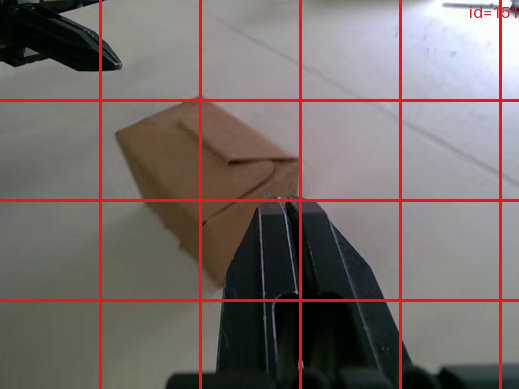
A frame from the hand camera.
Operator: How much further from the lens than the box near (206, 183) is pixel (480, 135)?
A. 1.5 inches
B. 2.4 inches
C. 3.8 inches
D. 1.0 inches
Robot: C
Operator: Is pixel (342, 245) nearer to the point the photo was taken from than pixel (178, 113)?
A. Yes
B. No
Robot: A
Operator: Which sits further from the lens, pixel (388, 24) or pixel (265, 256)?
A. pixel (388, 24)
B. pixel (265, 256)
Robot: A
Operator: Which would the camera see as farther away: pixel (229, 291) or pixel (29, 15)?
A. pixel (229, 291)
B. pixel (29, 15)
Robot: B
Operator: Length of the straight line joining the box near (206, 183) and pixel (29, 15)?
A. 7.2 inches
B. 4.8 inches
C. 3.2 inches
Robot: A
